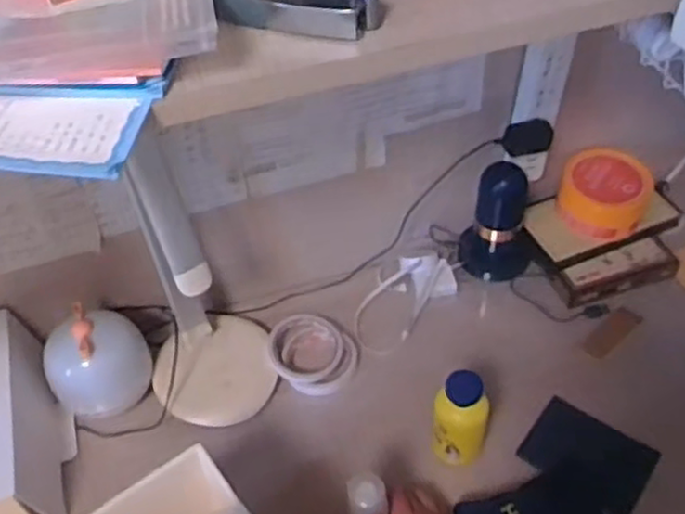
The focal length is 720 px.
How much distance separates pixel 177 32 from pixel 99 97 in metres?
0.060

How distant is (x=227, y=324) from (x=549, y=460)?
40.7cm

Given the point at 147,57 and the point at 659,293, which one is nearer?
the point at 147,57

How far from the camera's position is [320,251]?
0.905 meters

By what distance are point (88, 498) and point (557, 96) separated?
69.5 cm

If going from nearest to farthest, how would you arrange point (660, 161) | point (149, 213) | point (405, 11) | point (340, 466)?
point (405, 11)
point (149, 213)
point (340, 466)
point (660, 161)

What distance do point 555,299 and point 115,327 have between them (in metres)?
0.539

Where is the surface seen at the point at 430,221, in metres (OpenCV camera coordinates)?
(0.117, -0.048, 0.968)

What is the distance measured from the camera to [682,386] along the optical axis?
0.821 metres

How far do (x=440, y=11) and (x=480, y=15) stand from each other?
0.026 m

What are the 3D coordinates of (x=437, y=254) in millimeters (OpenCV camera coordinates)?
(126, -3, 962)

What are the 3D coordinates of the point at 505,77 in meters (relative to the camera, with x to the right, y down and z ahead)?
(0.188, -0.208, 0.838)

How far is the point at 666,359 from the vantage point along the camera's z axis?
2.732 ft

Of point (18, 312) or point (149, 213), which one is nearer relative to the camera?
point (149, 213)

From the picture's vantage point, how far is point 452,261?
38.06 inches

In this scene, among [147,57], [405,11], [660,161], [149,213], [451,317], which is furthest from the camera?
[660,161]

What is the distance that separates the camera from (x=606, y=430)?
0.790 metres

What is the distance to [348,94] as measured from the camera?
795 millimetres

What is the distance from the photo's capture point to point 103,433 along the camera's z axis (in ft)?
2.756

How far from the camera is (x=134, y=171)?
2.185 feet

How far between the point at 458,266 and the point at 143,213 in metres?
0.437

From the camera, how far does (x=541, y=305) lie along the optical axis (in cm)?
93.1

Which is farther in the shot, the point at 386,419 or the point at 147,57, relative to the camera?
the point at 386,419
